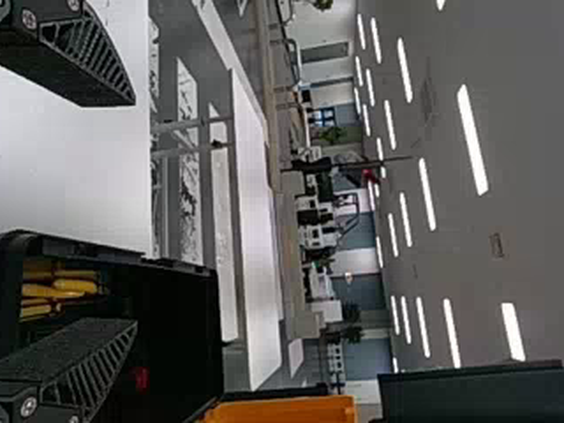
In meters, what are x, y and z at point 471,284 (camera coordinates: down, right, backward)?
(0.930, 2.403, -4.886)

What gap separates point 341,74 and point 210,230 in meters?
7.145

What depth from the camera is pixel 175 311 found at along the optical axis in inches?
21.12

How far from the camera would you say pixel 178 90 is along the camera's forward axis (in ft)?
9.389

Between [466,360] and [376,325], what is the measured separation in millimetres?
5212

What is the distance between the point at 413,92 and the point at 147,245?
6.646 metres

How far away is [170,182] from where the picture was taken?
2545 mm

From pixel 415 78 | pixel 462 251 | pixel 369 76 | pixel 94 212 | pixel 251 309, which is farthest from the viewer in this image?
pixel 369 76

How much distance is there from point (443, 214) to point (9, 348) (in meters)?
6.079

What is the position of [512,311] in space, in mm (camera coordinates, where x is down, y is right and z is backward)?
(982, 2263, -3788)

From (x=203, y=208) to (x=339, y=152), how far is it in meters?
6.859

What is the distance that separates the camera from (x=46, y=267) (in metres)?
0.364

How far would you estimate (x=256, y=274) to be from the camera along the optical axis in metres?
1.473

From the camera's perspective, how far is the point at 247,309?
4.256ft

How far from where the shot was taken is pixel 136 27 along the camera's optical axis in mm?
716

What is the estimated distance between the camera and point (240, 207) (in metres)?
1.368

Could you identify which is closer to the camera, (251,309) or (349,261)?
(251,309)

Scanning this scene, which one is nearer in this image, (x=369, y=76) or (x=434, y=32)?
(x=434, y=32)

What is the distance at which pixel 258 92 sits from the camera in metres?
6.404

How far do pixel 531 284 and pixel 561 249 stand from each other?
2.034 ft

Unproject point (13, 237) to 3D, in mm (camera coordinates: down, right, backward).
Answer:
(15, -162, -226)

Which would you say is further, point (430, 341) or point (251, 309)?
point (430, 341)

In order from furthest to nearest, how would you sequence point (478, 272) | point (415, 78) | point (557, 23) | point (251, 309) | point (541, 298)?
point (415, 78) > point (478, 272) > point (541, 298) > point (557, 23) > point (251, 309)
